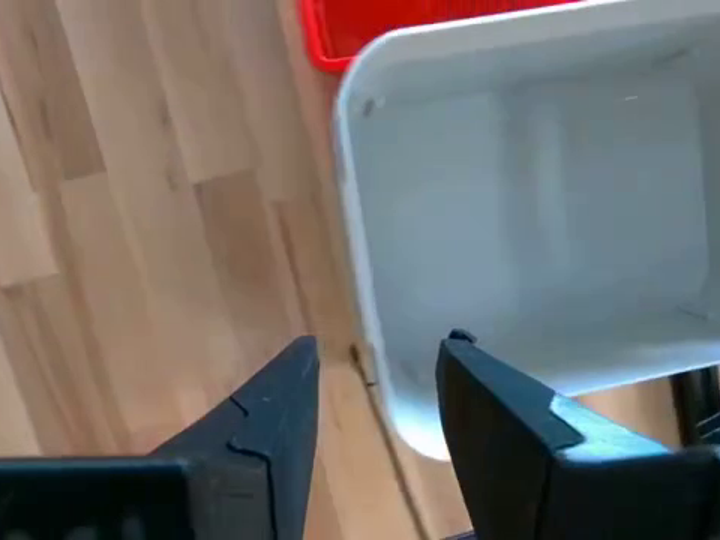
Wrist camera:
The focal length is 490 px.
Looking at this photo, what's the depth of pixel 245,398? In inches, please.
Around 2.9 inches
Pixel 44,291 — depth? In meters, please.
Around 0.276 meters
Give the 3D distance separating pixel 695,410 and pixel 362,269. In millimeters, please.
Around 304 millimeters
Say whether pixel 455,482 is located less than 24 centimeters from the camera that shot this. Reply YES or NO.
NO
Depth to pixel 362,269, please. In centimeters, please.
Around 17.0 centimeters
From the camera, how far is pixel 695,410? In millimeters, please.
Around 345 millimeters
